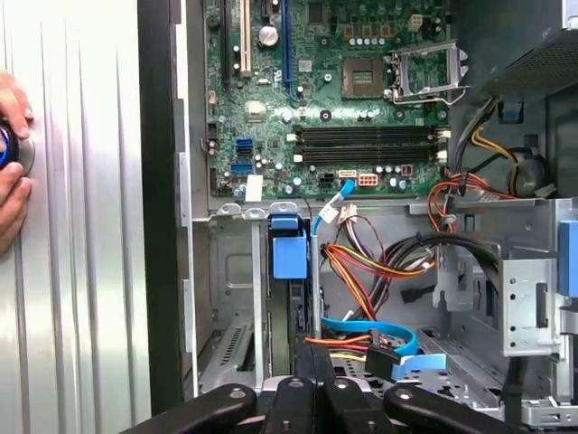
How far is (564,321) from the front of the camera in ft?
0.72

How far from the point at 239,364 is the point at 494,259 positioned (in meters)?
0.21

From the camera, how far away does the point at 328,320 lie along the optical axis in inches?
10.84

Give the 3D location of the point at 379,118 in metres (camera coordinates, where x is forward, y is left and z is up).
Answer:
(0.361, -0.092, 0.104)

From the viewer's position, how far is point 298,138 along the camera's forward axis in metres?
0.35

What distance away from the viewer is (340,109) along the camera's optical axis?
1.185 feet

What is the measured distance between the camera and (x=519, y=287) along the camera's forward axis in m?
0.22

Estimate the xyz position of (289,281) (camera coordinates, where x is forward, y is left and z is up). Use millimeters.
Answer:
(229, 0, -38)

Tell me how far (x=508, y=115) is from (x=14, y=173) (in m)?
0.51

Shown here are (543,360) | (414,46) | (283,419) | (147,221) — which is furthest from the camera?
(414,46)

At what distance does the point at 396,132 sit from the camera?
357 mm

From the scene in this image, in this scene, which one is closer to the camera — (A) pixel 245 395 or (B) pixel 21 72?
(A) pixel 245 395

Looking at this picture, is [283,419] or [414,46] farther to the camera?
[414,46]

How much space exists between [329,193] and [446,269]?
0.13m

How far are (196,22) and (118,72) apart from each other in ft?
0.35

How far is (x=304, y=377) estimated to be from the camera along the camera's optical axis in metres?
0.13

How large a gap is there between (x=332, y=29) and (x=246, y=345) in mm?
315

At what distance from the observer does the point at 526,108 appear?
0.37 m

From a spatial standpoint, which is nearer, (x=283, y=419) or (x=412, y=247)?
(x=283, y=419)

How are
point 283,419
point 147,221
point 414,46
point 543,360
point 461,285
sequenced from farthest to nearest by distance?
point 414,46 → point 461,285 → point 543,360 → point 147,221 → point 283,419

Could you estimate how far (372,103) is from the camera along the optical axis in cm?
36.1

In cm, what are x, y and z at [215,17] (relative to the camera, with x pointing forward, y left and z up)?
(35.2, 7.3, 20.3)

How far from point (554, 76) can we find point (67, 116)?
471 mm
